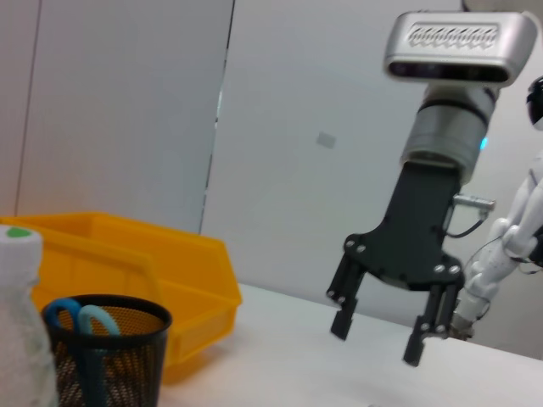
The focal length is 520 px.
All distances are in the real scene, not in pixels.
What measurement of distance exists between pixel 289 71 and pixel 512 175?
6.166 ft

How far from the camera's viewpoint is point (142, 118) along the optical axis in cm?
70.6

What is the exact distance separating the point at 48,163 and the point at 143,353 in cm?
32.1

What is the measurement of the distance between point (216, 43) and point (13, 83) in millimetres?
414

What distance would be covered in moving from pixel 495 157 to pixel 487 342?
87.3 centimetres

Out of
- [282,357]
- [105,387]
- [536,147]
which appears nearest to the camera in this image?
[105,387]

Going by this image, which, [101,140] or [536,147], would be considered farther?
[536,147]

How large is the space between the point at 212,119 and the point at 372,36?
29.4cm

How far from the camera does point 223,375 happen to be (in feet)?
1.705

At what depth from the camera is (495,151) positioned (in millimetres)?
2405

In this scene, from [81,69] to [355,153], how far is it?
43.4 centimetres

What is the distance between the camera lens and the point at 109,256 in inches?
18.54

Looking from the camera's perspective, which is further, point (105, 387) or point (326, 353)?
point (326, 353)

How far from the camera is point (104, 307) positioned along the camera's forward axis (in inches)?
14.97

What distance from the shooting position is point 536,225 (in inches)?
72.74

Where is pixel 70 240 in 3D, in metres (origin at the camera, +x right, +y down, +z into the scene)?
(-0.182, 0.033, 0.487)

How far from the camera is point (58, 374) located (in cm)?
31.1

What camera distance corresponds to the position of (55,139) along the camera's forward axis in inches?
22.36

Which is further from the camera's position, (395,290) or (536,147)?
(536,147)

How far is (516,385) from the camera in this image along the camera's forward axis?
62.3cm

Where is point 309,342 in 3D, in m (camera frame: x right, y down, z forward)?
(0.055, 0.173, 0.652)

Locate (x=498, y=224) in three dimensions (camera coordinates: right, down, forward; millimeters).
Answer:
(887, 72, 1987)

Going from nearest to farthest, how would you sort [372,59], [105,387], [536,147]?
1. [105,387]
2. [372,59]
3. [536,147]
